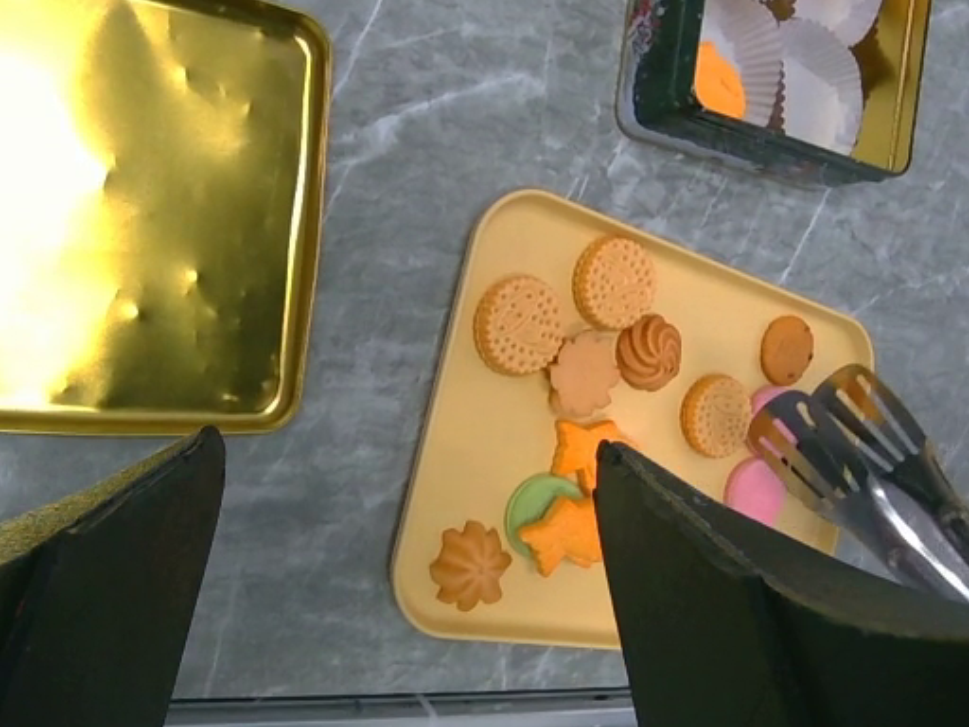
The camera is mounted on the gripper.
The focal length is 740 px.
in the image, relative to the yellow tray near 80,175, is the orange cookie near 614,273 left or right? Answer: Right
Is the gripper's fingertip position short of the orange cookie near 614,273 after moving 30 cm forward? Answer: No
